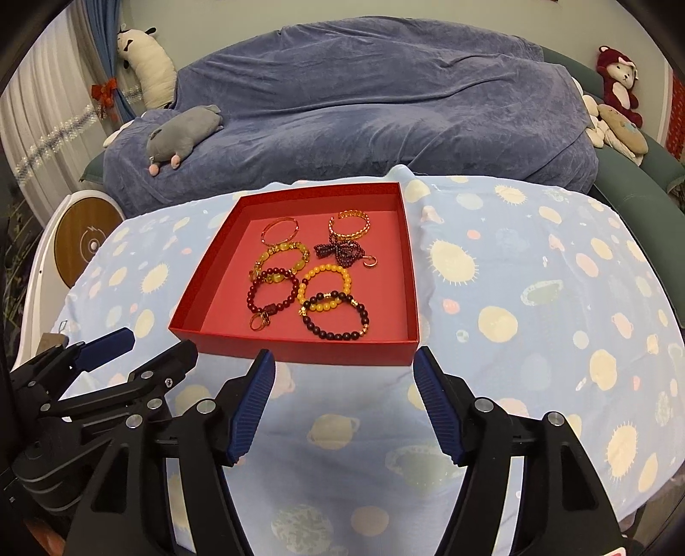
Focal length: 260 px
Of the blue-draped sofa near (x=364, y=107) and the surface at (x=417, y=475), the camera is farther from the blue-draped sofa near (x=364, y=107).
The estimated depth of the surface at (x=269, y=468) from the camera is 18.3 cm.
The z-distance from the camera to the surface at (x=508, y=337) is 23.2 cm.
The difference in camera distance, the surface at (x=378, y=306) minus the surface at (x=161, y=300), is -4.6 cm.
